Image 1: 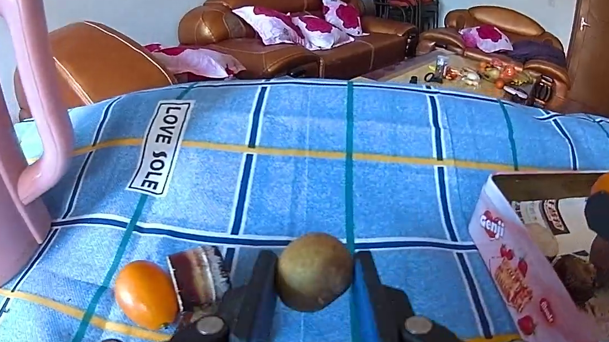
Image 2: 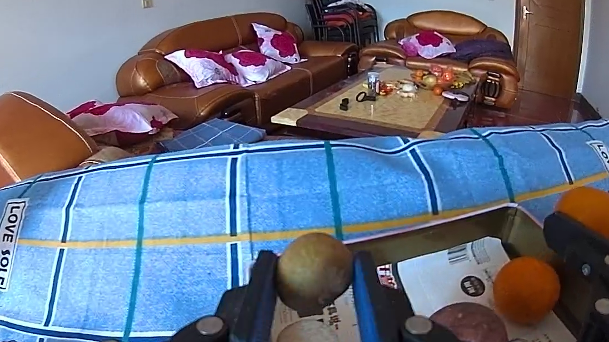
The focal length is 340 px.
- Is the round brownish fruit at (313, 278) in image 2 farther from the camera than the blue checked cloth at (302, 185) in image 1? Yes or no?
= no
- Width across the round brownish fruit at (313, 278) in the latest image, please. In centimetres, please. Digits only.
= 2.9
